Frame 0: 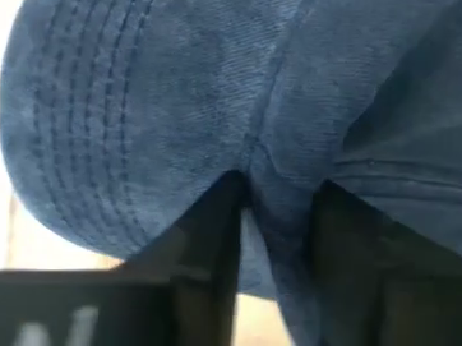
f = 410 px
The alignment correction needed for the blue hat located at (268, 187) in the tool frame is 2 mm left and 10 mm up.
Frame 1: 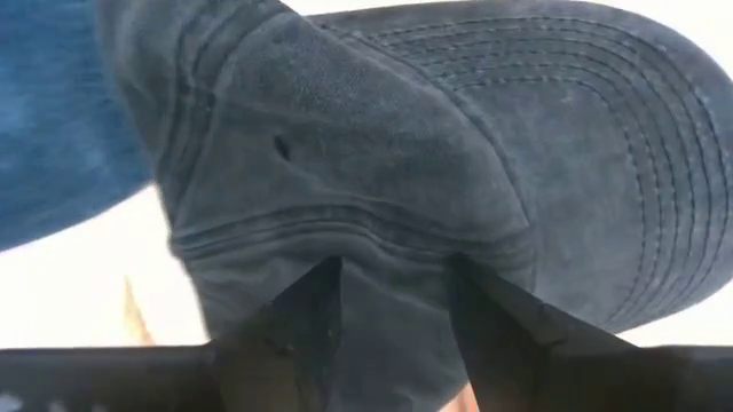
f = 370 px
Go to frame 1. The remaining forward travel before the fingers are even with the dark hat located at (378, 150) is 9 mm.
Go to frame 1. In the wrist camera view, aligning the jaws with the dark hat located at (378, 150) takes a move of 6 mm left and 34 mm up.
